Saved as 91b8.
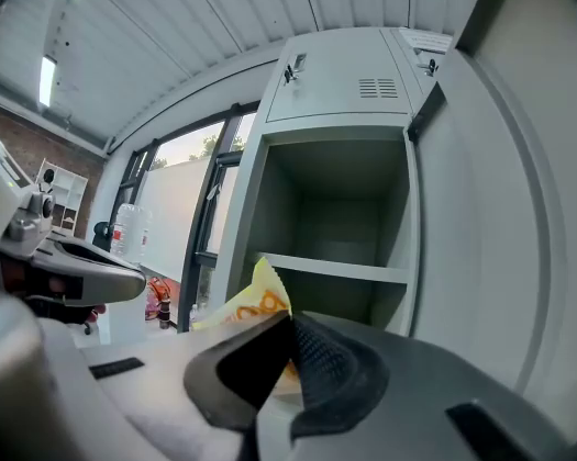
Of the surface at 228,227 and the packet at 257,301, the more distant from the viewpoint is the surface at 228,227.
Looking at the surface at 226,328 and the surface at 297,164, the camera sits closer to the surface at 226,328.
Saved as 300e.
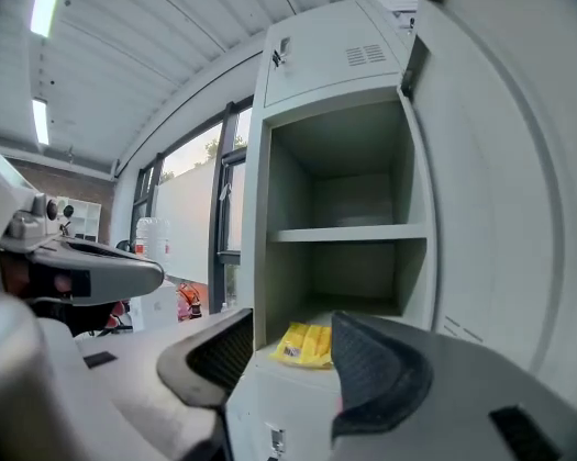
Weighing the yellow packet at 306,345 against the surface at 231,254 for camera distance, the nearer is the yellow packet at 306,345.
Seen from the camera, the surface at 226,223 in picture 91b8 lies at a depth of 10.1 inches.
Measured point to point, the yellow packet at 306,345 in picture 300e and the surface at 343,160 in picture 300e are 19.1 inches apart.
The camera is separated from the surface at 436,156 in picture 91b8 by 5.4 inches.
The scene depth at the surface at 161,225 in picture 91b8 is 61.3 inches.
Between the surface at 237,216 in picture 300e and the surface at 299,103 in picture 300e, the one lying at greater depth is the surface at 237,216 in picture 300e.
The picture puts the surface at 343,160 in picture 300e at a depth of 18.6 inches.
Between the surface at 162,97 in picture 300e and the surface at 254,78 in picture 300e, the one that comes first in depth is the surface at 254,78 in picture 300e.
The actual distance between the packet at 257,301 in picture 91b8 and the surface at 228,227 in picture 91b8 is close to 6.6 inches.
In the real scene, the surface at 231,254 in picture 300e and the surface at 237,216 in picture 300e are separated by 11.5 inches, point to point.
